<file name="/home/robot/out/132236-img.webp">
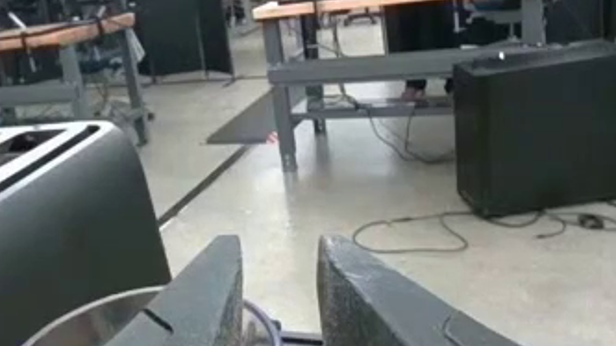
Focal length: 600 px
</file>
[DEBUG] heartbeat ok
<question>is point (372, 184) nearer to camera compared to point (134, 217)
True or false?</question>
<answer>False</answer>
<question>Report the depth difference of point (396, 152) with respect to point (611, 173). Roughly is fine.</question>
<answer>~0.8 meters</answer>
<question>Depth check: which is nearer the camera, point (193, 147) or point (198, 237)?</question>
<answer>Point (198, 237)</answer>
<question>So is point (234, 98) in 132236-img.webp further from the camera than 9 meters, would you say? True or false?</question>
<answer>False</answer>
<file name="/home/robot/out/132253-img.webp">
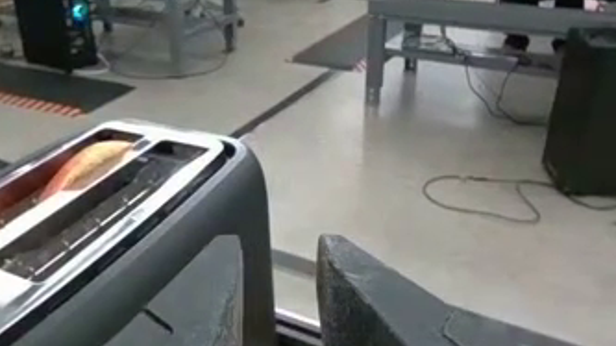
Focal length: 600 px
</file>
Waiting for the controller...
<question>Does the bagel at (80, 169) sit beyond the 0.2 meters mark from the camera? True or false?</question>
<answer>True</answer>
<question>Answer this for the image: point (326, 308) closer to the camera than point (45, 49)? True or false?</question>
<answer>True</answer>
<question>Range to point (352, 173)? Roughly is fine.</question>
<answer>~2.4 meters</answer>
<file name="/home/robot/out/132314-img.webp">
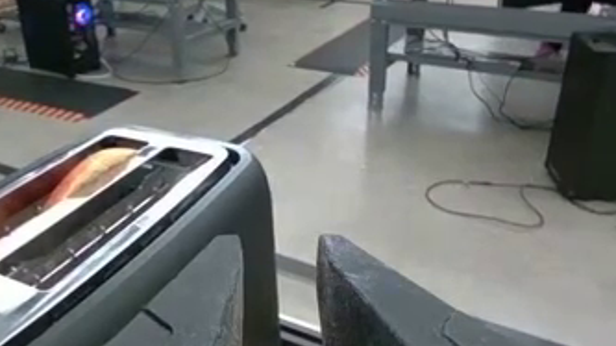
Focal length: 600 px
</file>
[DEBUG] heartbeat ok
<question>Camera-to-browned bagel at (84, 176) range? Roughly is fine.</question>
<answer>~0.3 meters</answer>
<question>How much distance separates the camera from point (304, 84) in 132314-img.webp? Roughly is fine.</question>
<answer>~3.3 meters</answer>
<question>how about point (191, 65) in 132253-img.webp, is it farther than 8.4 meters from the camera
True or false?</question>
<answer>False</answer>
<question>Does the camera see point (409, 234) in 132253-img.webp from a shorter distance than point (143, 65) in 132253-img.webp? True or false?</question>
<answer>True</answer>
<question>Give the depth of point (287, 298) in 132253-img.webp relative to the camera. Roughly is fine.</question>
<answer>~1.7 meters</answer>
